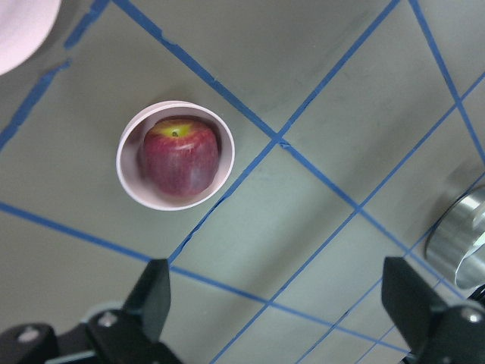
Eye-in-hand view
EE-frame delta to the apple ... Left: 8.1 centimeters; up: 2.8 centimeters; forward: 19.0 centimeters.
the bowl at column 140, row 189 forward offset from fingertips along the gripper's pointing direction ... 21.2 centimeters.
the bowl at column 140, row 189 side relative to gripper (left/right) ... Left.
